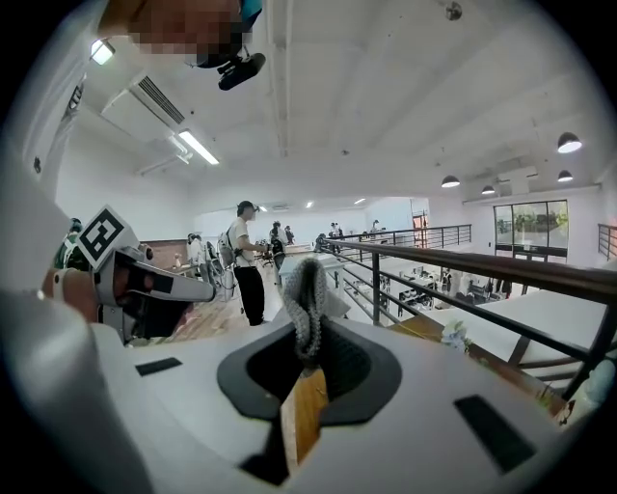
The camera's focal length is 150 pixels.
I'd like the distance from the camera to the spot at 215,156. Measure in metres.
2.381 m.

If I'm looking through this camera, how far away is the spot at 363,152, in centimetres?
362.1 cm.

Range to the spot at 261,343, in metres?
0.064 m.

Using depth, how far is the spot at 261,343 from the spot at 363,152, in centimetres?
472.0 cm.

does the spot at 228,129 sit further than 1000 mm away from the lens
Yep.

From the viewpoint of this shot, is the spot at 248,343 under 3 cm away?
Nope.

